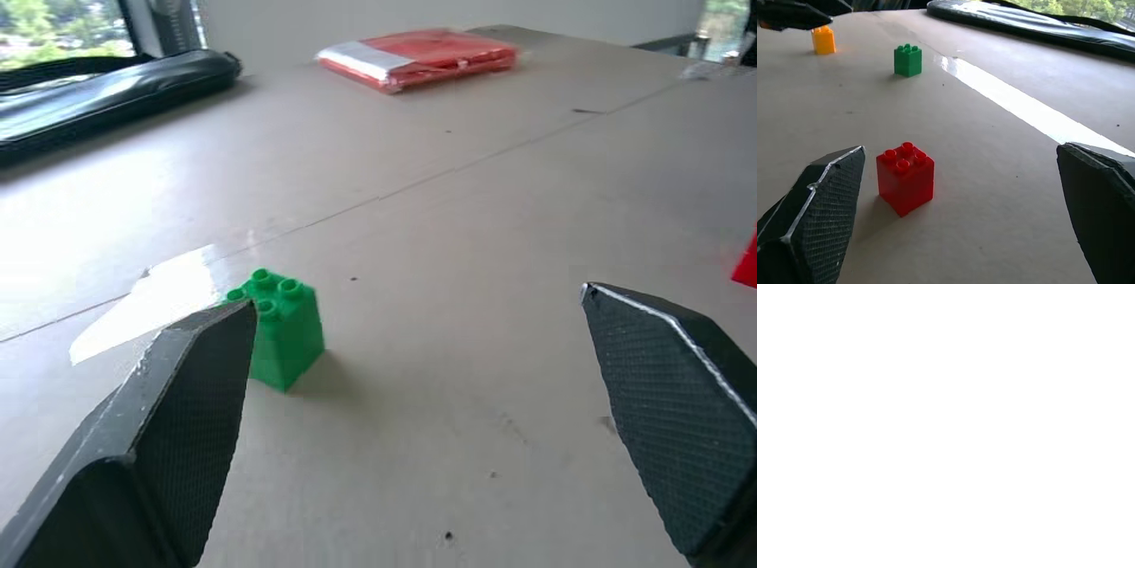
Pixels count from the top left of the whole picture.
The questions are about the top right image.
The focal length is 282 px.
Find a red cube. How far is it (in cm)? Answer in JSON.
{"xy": [905, 176], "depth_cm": 18.4}
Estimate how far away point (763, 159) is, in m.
0.243
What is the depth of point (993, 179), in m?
0.233
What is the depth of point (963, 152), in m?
0.264
